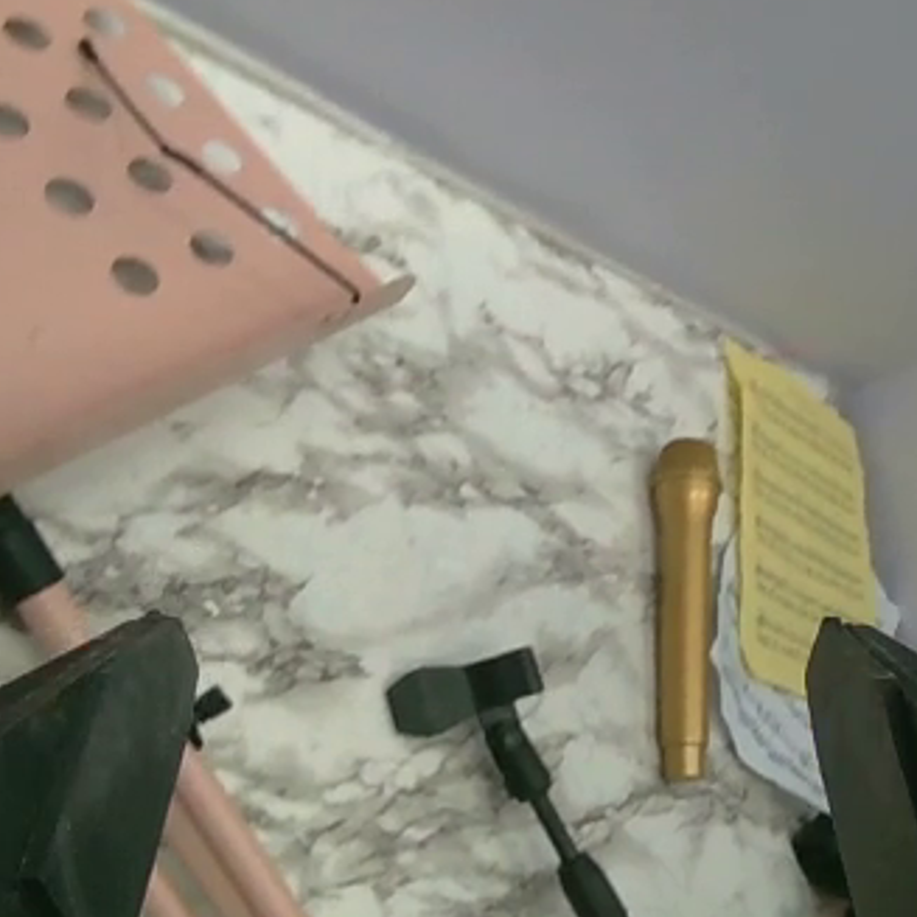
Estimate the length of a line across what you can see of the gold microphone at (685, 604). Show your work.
Real span ≈ 22.9 cm
Endpoints: (685, 441), (685, 778)
Apparent span = 778 − 441 = 337 px
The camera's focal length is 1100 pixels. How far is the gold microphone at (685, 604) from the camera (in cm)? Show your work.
Distance from the camera = focal length × real span ÷ apparent span = 1100 × 22.9 ÷ 337 = 74.7 cm
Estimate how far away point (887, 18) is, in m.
0.628
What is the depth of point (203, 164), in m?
0.510
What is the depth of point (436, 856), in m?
0.556
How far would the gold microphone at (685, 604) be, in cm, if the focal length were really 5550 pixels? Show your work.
Distance from the camera = focal length × real span ÷ apparent span = 5550 × 22.9 ÷ 337 = 377.1 cm
